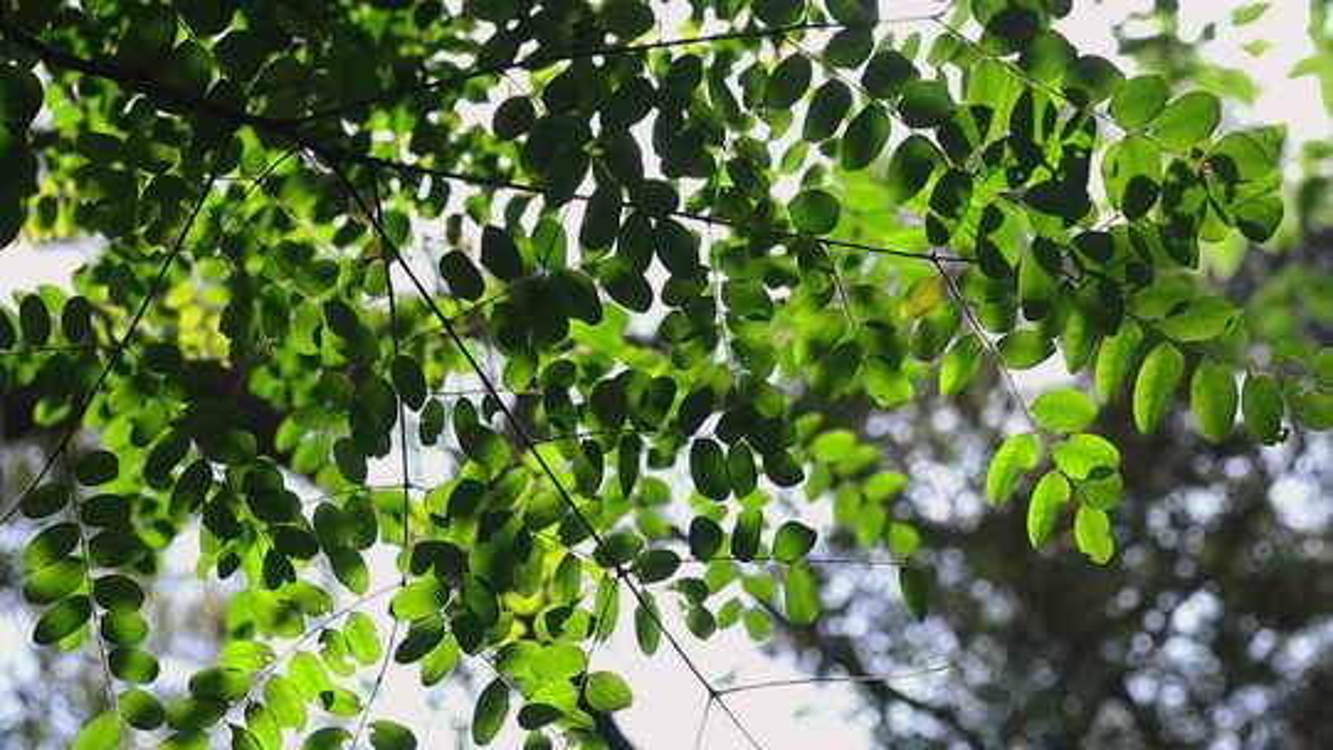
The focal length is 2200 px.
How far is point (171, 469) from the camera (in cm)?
88.5
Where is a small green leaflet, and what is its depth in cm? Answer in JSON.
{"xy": [1156, 386], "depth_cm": 80.0}
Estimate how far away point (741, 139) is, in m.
0.870
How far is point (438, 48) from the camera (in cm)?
103.4
